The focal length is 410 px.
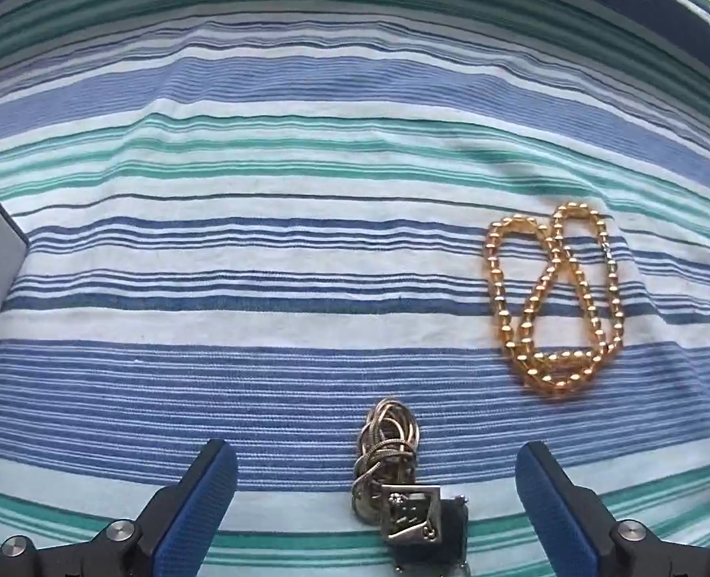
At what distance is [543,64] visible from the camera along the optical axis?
0.288 meters

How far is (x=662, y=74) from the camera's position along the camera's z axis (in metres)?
0.316

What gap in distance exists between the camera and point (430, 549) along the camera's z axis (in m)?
0.114

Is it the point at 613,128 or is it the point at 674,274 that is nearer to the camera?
the point at 674,274

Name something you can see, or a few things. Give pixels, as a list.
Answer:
- silver necklace [405, 507]

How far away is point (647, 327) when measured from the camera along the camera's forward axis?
17.1cm

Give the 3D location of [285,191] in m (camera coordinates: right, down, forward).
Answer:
(-0.033, -0.046, 0.187)

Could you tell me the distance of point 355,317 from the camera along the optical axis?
16.0 centimetres

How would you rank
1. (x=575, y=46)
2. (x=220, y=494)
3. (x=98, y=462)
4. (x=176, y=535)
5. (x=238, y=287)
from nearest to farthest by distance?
1. (x=176, y=535)
2. (x=220, y=494)
3. (x=98, y=462)
4. (x=238, y=287)
5. (x=575, y=46)

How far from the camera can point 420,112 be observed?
0.741ft

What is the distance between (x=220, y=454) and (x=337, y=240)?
0.104m

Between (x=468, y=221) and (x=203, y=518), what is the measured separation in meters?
0.165

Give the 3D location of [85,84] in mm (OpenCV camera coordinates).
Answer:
(-199, -157, 228)

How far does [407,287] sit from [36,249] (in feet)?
0.601

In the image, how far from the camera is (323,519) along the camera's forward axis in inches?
4.84

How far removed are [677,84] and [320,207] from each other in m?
0.454

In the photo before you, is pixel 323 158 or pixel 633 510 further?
pixel 323 158

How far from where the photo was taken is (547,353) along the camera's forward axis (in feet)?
0.521
